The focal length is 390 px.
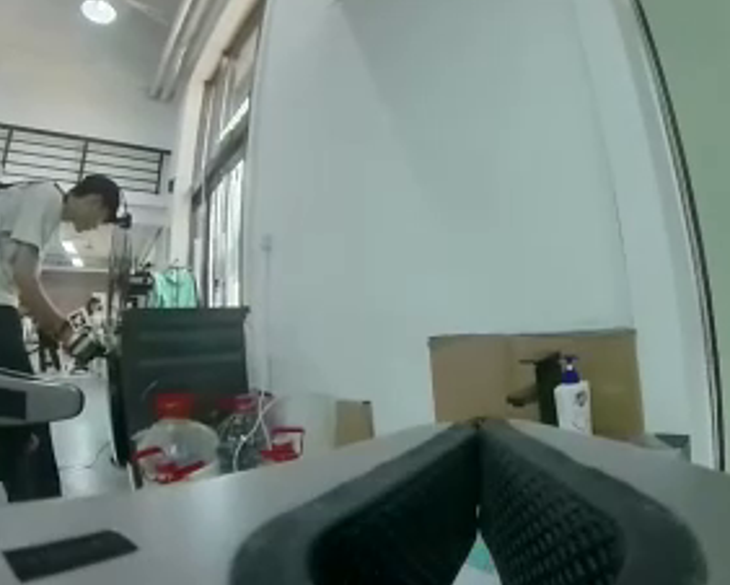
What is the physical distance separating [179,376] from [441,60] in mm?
1449

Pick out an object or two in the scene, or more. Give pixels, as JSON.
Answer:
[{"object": "person", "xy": [27, 267]}]

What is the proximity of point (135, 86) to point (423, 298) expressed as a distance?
17.640ft

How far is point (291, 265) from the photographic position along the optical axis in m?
1.946

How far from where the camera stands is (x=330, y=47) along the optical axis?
1626 millimetres

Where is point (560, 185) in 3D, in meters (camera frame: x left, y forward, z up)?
(-0.434, 0.777, 0.239)

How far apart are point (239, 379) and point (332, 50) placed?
4.789 ft

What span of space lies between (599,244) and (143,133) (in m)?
5.568

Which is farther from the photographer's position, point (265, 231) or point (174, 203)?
point (174, 203)

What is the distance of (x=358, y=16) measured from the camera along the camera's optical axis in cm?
143.6

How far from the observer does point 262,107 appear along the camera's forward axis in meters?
2.308

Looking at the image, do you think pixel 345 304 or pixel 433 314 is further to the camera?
pixel 345 304

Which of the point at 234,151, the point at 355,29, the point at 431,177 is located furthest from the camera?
the point at 234,151

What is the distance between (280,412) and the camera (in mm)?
1494

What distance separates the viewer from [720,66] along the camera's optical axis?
0.518m

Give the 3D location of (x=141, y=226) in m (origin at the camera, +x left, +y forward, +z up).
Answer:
(2.819, 4.807, 0.728)

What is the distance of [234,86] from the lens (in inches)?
147.76

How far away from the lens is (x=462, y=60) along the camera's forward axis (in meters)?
0.993
